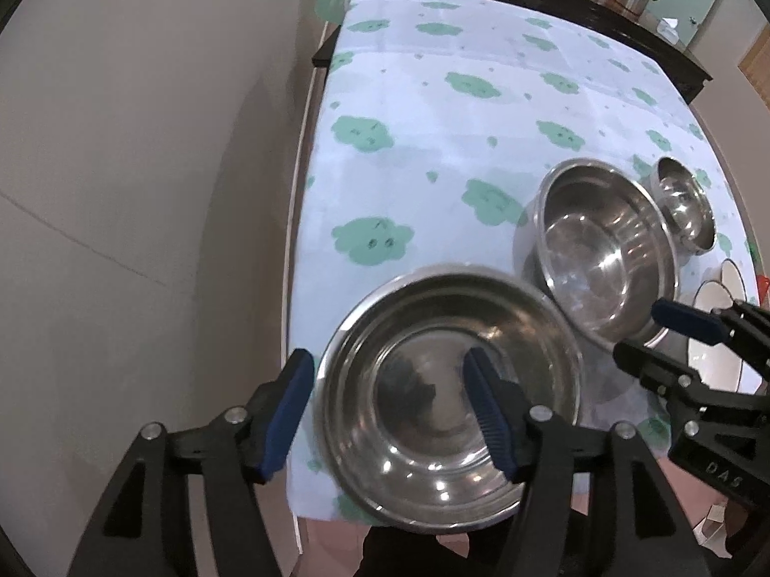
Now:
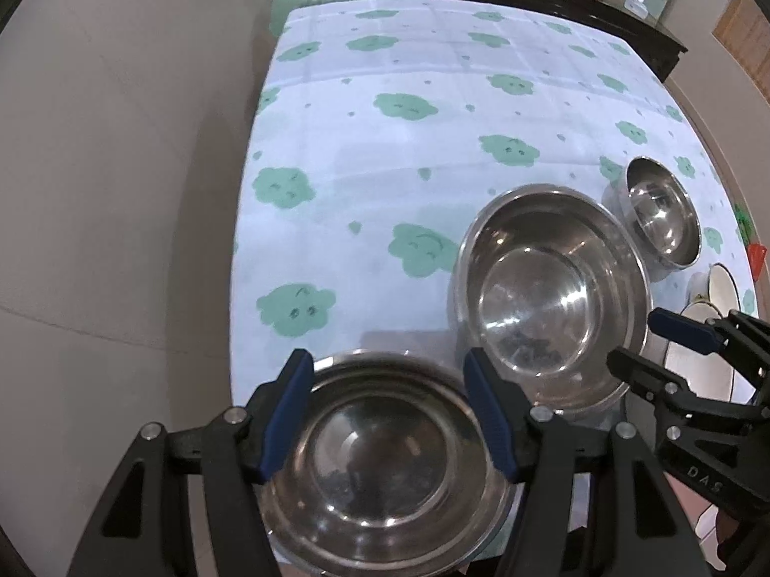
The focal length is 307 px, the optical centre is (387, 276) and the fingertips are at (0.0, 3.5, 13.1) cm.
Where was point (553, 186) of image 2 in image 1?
[603, 164]
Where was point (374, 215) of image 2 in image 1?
[449, 169]
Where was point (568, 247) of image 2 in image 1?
[610, 220]
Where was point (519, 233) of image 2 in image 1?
[572, 201]
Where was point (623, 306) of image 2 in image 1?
[654, 274]
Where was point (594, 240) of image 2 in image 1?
[632, 216]
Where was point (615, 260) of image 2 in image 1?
[649, 234]
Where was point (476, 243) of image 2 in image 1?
[546, 198]
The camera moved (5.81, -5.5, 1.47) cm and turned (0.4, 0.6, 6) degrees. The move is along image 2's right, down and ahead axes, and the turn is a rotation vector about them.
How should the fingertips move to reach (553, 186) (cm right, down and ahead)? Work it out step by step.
Match in image 1: (603, 164)
Lens distortion: too large to triangulate
Depth by eye: about 21.3 cm
Right of the camera: about 13.4 cm
Down from the camera: about -7.2 cm
From the fingertips = (right, down, depth) - fingertips = (13.4, -7.2, 21.3) - (0.0, 3.5, 13.1) = (13.4, -10.7, 8.2) cm
Would the fingertips close on that exact spot? no
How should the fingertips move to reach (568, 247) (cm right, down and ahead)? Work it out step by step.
Match in image 1: (610, 220)
Lens distortion: too large to triangulate
Depth by eye: about 24.2 cm
Right of the camera: about 16.5 cm
Down from the camera: about -2.6 cm
From the fingertips = (right, down, depth) - fingertips = (16.5, -2.6, 24.2) - (0.0, 3.5, 13.1) = (16.5, -6.1, 11.1) cm
Would the fingertips close on that exact spot? no
